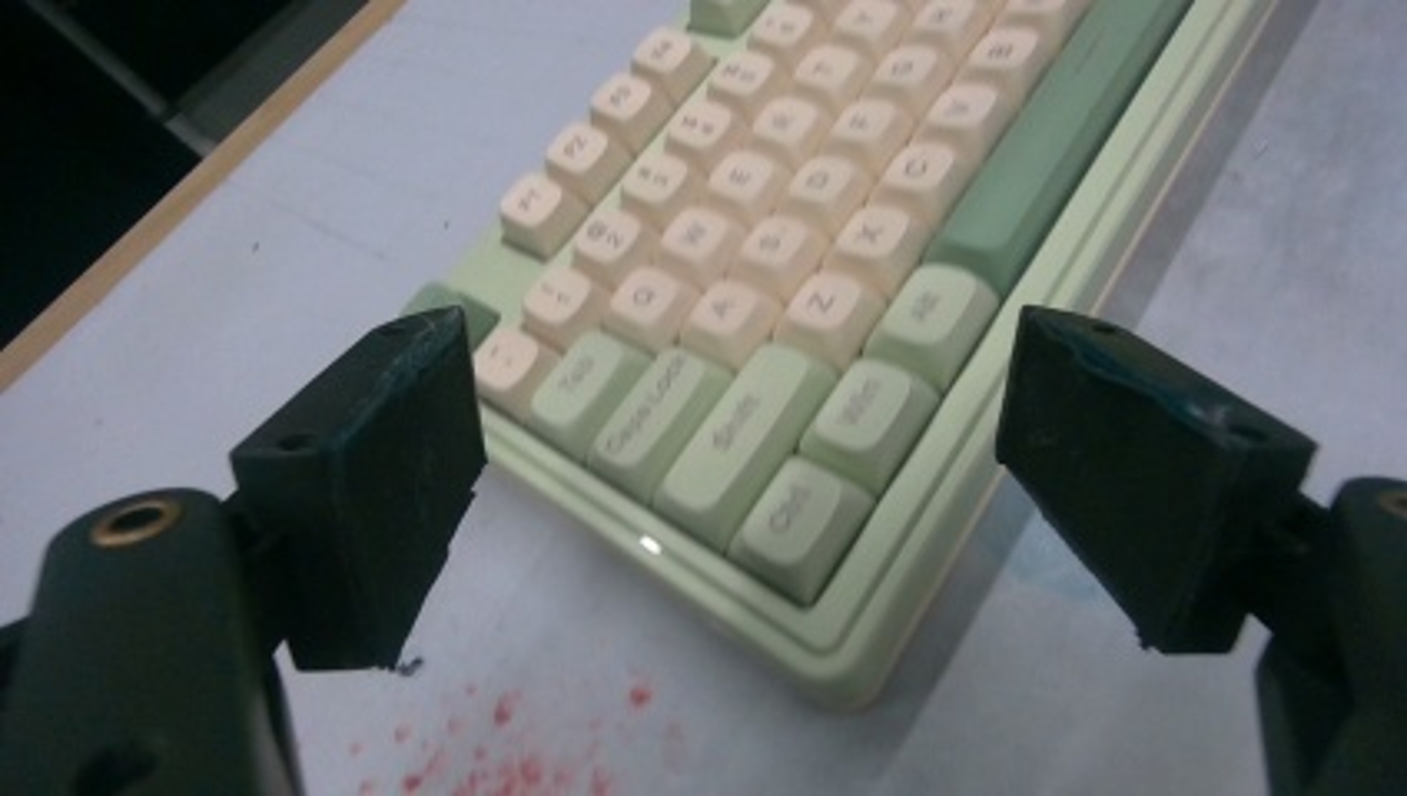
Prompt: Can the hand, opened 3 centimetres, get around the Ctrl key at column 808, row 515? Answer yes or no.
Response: yes

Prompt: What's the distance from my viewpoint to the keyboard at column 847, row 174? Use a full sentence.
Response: The keyboard at column 847, row 174 sits 15.8 centimetres from the camera.

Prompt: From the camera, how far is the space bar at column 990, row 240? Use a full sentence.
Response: The distance between the lens and the space bar at column 990, row 240 is 13.8 centimetres.

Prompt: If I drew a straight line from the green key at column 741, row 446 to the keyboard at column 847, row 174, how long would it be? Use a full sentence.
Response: The green key at column 741, row 446 and the keyboard at column 847, row 174 sit about 6.8 centimetres from each other.

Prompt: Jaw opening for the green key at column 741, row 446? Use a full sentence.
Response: The real width of the green key at column 741, row 446 is roughly 1.7 centimetres.

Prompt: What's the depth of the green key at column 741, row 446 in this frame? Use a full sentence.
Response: From the viewpoint of this photo, the green key at column 741, row 446 is 13.3 centimetres away.

